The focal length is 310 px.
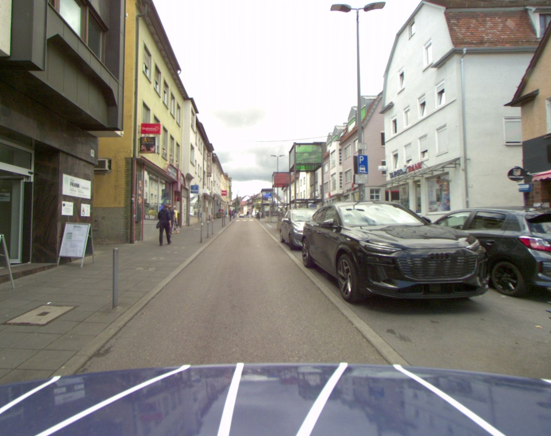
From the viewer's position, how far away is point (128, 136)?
1186cm

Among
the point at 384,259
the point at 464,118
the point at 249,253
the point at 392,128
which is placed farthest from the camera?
the point at 392,128

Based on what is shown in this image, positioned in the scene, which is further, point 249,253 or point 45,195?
point 249,253

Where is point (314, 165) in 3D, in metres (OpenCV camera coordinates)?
(2.32, -3.28, 19.32)

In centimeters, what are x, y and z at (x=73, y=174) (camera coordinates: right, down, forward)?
(-558, -121, 782)

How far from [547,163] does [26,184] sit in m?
18.6

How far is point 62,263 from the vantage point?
278 inches

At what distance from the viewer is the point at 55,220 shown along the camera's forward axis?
7.14 metres

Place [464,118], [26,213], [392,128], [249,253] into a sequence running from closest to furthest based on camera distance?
[26,213] → [249,253] → [464,118] → [392,128]

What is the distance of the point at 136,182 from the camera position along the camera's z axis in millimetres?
12324

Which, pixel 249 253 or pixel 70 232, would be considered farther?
pixel 249 253

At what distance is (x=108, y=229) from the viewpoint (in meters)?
11.7

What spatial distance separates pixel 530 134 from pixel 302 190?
55.4 metres

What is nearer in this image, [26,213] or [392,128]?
[26,213]

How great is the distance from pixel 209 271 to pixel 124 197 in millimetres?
6109

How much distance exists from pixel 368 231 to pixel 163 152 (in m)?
13.9

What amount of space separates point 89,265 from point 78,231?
1.27 metres

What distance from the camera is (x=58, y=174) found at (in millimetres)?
7169

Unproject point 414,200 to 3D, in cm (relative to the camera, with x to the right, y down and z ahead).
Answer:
(998, -131, 2374)

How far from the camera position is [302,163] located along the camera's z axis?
19330 mm

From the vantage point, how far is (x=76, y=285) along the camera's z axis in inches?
241

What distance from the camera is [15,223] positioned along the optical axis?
6.87 metres

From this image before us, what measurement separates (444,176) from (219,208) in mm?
40738
